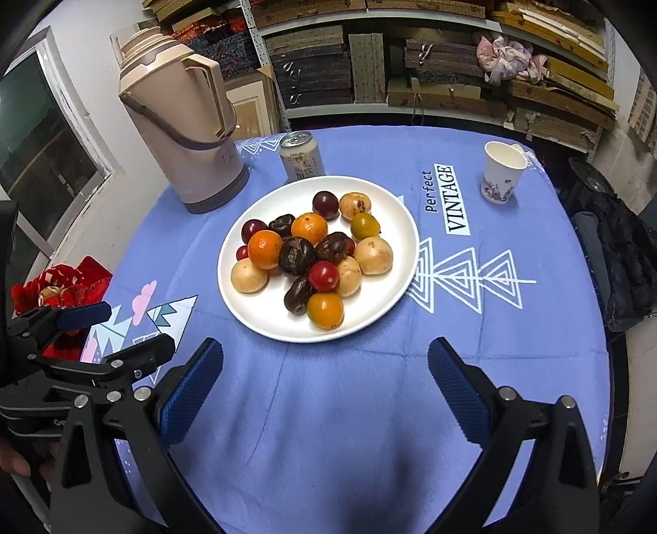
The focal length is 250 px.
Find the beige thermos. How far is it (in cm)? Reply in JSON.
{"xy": [181, 136], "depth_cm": 30.0}
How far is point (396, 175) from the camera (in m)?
0.397
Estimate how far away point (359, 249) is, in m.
0.278
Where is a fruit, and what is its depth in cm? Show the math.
Position in the image: (312, 259)
Edge pixels: (293, 275), (301, 238)
Apparent size = √((301 - 293)² + (275 - 238)²) = 38 px
True size ≈ 4.1 cm
Distance from the camera = focal length × true size / apparent size = 250 × 4.1 / 38 = 27.0 cm
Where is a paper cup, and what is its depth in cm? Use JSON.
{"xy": [501, 173], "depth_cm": 27.7}
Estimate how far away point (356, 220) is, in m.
0.304
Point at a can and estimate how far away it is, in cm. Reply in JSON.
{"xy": [302, 156], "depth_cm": 36.1}
